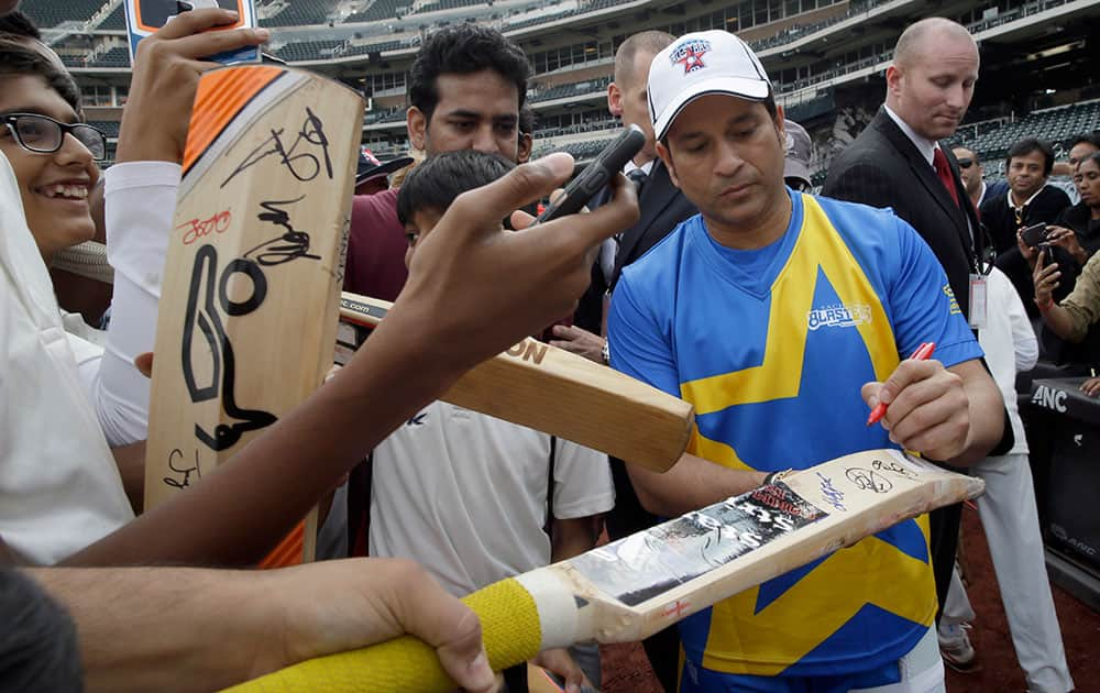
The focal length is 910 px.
Q1. If you measured straight from the man in dark suit at 923,185 to the red marker pen at 915,356 with a ruler, what would you get?
A. 1.12 metres
B. 2.41 metres
C. 0.52 metres
A1. A

Q2. If you measured straight from the white baseball cap at 702,75 to the cricket bat at 251,273 with a ruler, what would you get?
A. 0.78 metres
B. 1.26 metres
A2. A

Q3. If you measured straight from point 559,477 to point 281,284 with a ruler, what would you get?
A. 1.37 metres
B. 0.33 metres
C. 2.80 metres
D. 0.67 metres
A3. D

